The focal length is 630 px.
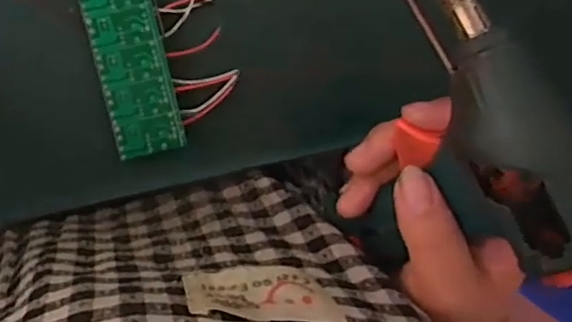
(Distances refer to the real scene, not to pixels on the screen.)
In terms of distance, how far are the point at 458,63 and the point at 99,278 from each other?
0.547 feet

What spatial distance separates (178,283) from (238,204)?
0.343ft

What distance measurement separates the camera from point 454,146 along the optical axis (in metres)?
0.265

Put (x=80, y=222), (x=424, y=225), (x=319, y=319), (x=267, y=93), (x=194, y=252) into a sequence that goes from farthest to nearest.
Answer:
(x=267, y=93) → (x=80, y=222) → (x=194, y=252) → (x=424, y=225) → (x=319, y=319)

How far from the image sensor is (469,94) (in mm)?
248

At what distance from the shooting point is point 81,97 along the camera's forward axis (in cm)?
37.4

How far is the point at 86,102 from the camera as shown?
1.228 ft

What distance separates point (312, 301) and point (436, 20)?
120mm

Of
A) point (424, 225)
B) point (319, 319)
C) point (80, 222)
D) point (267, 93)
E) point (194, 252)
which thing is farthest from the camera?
point (267, 93)

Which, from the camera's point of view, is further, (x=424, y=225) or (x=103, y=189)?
(x=103, y=189)

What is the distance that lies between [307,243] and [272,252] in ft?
0.067

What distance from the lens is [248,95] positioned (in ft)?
1.298

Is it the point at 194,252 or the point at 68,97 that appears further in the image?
the point at 68,97

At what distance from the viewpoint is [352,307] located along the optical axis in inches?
10.46

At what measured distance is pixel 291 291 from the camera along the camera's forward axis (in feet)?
0.861

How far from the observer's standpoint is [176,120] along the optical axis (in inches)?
13.56

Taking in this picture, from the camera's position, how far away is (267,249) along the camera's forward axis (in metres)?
0.312

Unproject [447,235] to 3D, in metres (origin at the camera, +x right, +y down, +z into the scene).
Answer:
(0.064, 0.029, 0.275)

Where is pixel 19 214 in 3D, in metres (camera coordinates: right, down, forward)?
(-0.164, 0.034, 0.374)

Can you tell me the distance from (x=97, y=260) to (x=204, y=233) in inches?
2.37

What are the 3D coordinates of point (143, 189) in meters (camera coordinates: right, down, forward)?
(-0.088, 0.018, 0.384)

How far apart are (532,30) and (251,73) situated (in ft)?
0.753

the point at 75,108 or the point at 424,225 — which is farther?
the point at 75,108
